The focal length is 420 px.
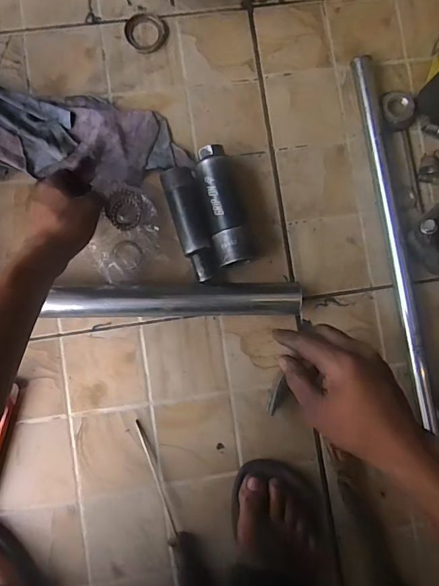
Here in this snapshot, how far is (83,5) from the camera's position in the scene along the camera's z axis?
1.829 feet

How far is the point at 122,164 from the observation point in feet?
1.767

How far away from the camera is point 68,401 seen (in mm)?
522

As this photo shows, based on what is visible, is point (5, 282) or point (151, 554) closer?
point (5, 282)

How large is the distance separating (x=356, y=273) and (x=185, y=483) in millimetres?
344

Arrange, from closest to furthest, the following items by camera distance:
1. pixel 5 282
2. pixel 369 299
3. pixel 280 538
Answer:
pixel 5 282 < pixel 280 538 < pixel 369 299

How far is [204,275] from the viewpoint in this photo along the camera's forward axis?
0.518 m

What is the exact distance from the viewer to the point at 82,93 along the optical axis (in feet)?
1.799

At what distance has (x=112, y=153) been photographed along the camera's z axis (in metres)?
0.539

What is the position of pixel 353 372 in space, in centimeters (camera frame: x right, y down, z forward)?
(10.6, 6.3, 33.4)

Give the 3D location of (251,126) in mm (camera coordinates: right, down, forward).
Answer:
(42, -220, 558)

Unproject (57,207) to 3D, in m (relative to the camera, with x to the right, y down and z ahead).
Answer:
(-0.159, -0.083, 0.413)

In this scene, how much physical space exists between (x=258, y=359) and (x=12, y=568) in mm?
377

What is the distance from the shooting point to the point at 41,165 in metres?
0.535

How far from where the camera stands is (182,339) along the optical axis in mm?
536

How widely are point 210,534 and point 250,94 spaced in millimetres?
561

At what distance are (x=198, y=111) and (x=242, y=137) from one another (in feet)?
0.222

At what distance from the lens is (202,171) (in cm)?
50.8

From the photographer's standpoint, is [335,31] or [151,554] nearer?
[151,554]

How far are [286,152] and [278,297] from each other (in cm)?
19.9

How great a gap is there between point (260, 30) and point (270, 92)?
87 millimetres

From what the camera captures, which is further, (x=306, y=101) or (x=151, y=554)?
(x=306, y=101)

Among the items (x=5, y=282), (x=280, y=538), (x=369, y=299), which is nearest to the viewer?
(x=5, y=282)
